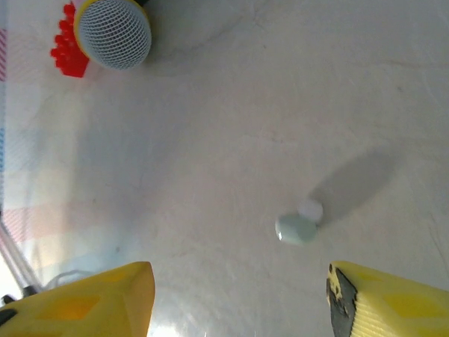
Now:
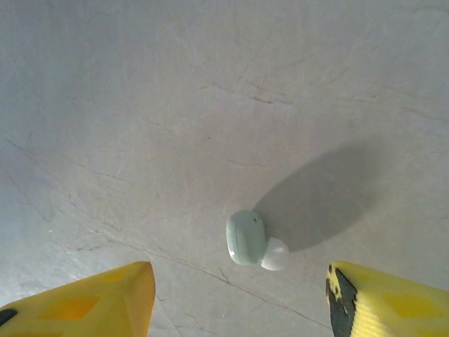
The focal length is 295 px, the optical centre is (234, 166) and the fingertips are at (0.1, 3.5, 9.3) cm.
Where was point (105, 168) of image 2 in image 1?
[185, 197]
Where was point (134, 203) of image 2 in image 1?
[204, 220]
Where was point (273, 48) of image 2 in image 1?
[279, 104]
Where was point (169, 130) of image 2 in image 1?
[221, 166]
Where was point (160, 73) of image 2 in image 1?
[212, 129]
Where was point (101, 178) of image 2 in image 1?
[183, 204]
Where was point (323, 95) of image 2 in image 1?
[315, 132]
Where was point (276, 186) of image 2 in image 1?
[293, 200]
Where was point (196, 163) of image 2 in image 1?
[240, 188]
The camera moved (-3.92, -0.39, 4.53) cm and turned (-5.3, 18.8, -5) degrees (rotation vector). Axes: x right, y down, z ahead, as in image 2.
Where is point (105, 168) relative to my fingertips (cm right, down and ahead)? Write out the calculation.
Same point in image 1: (185, 197)
Lens distortion: small
Without the rotation = (185, 197) rotated by (5.3, -18.8, 5) degrees = (75, 162)
Parallax in x = 75 - 105 = -30 px
Pixels from centre = 75 - 234 = -159 px
Depth = (focal length * move right - pixels from centre * move ahead) / parallax = (295 * (-3.92) - (-159) * 4.53) / (-30) = (-1156.4 - (-720.27)) / (-30) = -436.13 / (-30) = 14.5 cm
Right of the camera = (x - centre x) * depth / focal length = (105 - 234) * 14.5 / 295 = -6.3 cm
Down from the camera = (y - centre y) * depth / focal length = (168 - 166) * 14.5 / 295 = 0.1 cm
From the fingertips = (right, down, depth) - fingertips = (-6.3, 0.1, 14.5) - (0.1, 3.5, 9.3) = (-6.4, -3.4, 5.2) cm
Would the fingertips close on that exact spot? no
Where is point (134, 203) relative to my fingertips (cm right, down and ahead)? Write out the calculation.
Same point in image 1: (204, 220)
Lens distortion: small
Without the rotation = (204, 220) rotated by (5.3, -18.8, 5) degrees = (96, 188)
Parallax in x = 96 - 134 = -38 px
Pixels from centre = 96 - 234 = -138 px
Depth = (focal length * move right - pixels from centre * move ahead) / parallax = (295 * (-3.92) - (-138) * 4.53) / (-38) = (-1156.4 - (-625.14)) / (-38) = -531.26 / (-38) = 14.0 cm
Right of the camera = (x - centre x) * depth / focal length = (134 - 234) * 14.0 / 295 = -4.7 cm
Down from the camera = (y - centre y) * depth / focal length = (203 - 166) * 14.0 / 295 = 1.8 cm
From the fingertips = (right, down, depth) - fingertips = (-4.7, 1.8, 14.0) - (0.1, 3.5, 9.3) = (-4.8, -1.7, 4.7) cm
Would the fingertips close on that exact spot? no
